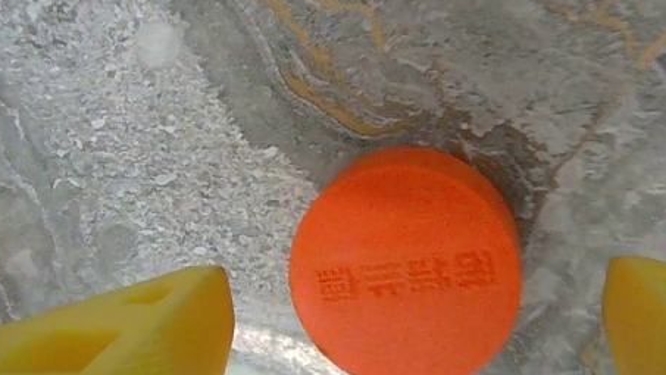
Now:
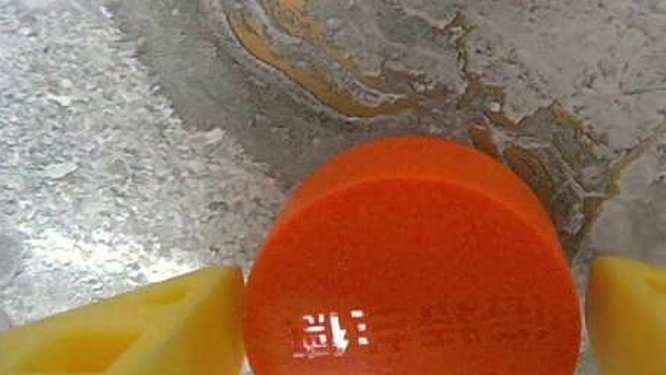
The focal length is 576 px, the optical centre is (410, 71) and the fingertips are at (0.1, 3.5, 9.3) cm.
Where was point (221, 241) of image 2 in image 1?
[274, 229]
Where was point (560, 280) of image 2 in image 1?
[505, 241]
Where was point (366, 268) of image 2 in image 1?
[369, 235]
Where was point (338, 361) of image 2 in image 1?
[353, 299]
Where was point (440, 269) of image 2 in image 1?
[420, 234]
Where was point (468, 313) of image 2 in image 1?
[441, 266]
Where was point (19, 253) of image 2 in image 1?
[135, 241]
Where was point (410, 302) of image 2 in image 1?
[401, 258]
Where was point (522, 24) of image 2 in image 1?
[479, 66]
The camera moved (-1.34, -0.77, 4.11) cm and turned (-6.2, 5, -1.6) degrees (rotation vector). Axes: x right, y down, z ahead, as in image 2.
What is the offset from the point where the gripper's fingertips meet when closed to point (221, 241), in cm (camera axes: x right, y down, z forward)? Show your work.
Same point in image 1: (274, 229)
Lens distortion: small
Without the rotation = (274, 229) rotated by (6.2, -5, 1.6) degrees = (220, 162)
Parallax in y = 162 - 241 = -79 px
Pixels from centre = 162 - 71 = 91 px
Depth = (focal length · move down - pixels from centre · move ahead) / parallax = (576 · (-0.77) - 91 · 4.11) / (-79) = (-443.52 - 374.01) / (-79) = -817.53 / (-79) = 10.3 cm
Right of the camera = (x - centre x) · depth / focal length = (221 - 410) · 10.3 / 576 = -3.4 cm
Down from the camera = (y - centre y) · depth / focal length = (241 - 71) · 10.3 / 576 = 3.0 cm
Offset = (right, down, depth) - fingertips = (-3.4, 3.0, 10.3) - (0.1, 3.5, 9.3) = (-3.5, -0.5, 1.0) cm
If I closed now, would that point be between the fingertips? maybe
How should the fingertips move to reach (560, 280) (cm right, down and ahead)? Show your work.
Same point in image 1: (505, 241)
Lens distortion: small
Without the rotation = (505, 241) rotated by (6.2, -5, 1.6) degrees = (448, 176)
Parallax in x = 448 - 560 = -112 px
Pixels from centre = 448 - 410 = 38 px
Depth = (focal length · move right - pixels from centre · move ahead) / parallax = (576 · (-1.34) - 38 · 4.11) / (-112) = (-771.84 - 156.18) / (-112) = -928.02 / (-112) = 8.3 cm
Right of the camera = (x - centre x) · depth / focal length = (560 - 410) · 8.3 / 576 = 2.2 cm
Down from the camera = (y - centre y) · depth / focal length = (280 - 71) · 8.3 / 576 = 3.0 cm
Offset = (right, down, depth) - fingertips = (2.2, 3.0, 8.3) - (0.1, 3.5, 9.3) = (2.1, -0.5, -1.0) cm
If I closed now, would that point be between the fingertips? maybe
